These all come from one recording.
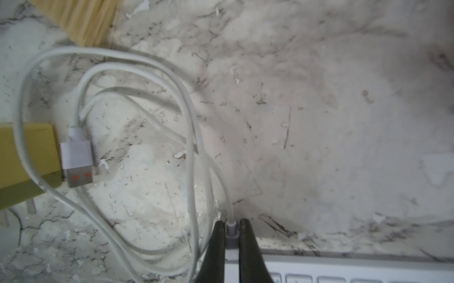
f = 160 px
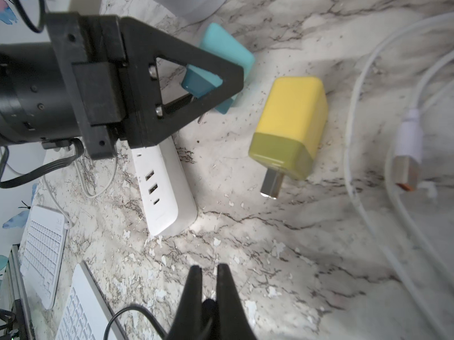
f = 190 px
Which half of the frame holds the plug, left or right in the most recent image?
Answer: right
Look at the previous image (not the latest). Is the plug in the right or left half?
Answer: left
